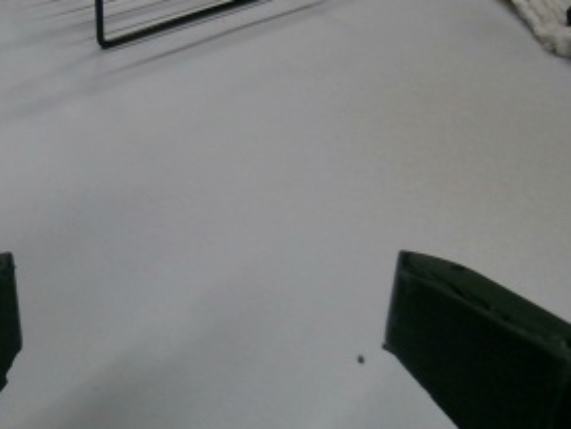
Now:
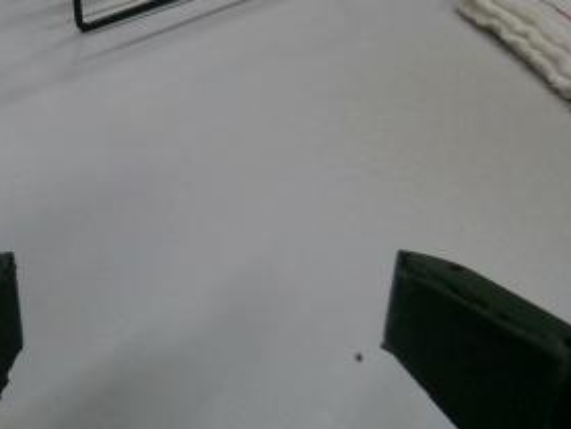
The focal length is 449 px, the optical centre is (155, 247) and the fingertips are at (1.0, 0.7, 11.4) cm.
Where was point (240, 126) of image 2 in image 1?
[252, 138]
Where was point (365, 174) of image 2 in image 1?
[372, 182]
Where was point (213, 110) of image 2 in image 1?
[228, 122]
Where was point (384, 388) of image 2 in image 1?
[386, 390]
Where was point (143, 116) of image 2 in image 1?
[162, 128]
